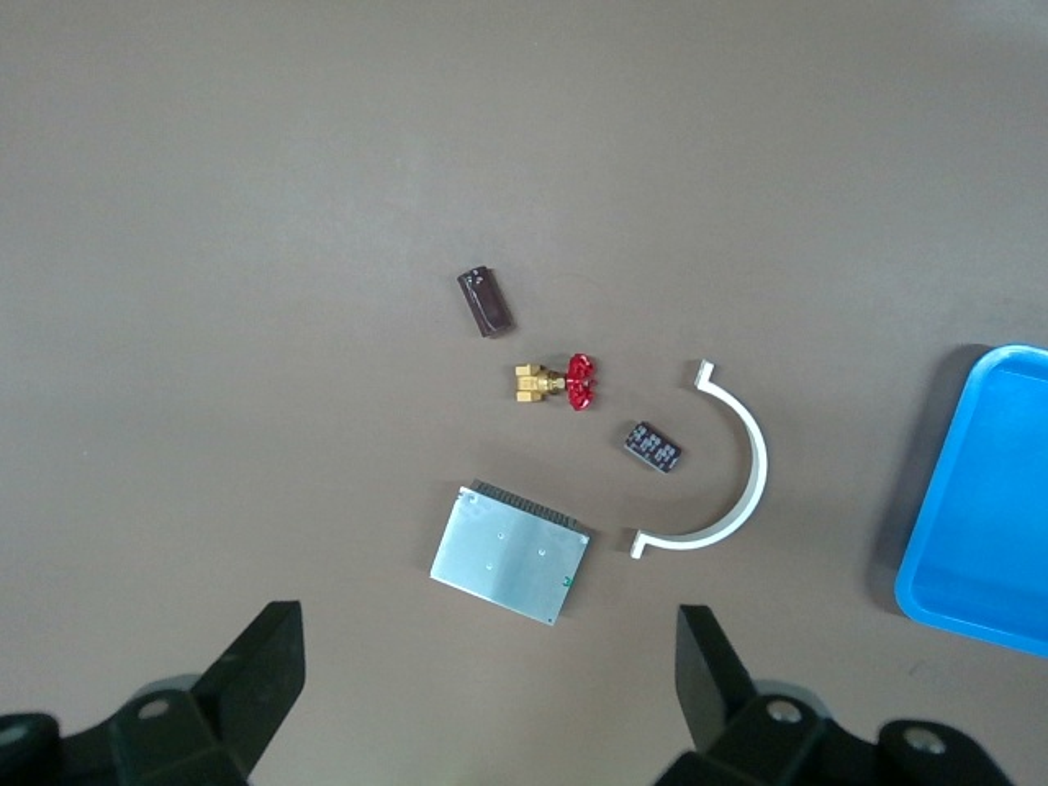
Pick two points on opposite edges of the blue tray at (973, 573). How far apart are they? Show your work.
Physical size ≈ 24.2 cm
Opposite edges: (971, 370), (971, 636)
Apparent size = 636 - 370 = 266 px
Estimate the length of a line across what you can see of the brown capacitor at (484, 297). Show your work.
Physical size ≈ 6.3 cm
Opposite edges: (472, 269), (499, 332)
Apparent size = √((499 - 472)² + (332 - 269)²) = 69 px
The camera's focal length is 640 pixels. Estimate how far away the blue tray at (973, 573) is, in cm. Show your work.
Depth = focal length · physical size / apparent size = 640 · 24.2 / 266 = 58.2 cm
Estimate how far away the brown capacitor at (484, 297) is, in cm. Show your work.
Depth = focal length · physical size / apparent size = 640 · 6.3 / 69 = 58.4 cm
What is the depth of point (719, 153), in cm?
56.9
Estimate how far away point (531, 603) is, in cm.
60.6
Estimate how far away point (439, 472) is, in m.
0.638
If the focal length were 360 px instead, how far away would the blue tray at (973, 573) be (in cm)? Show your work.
Depth = focal length · physical size / apparent size = 360 · 24.2 / 266 = 32.8 cm
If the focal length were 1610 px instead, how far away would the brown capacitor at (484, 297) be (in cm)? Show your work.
Depth = focal length · physical size / apparent size = 1610 · 6.3 / 69 = 147.0 cm
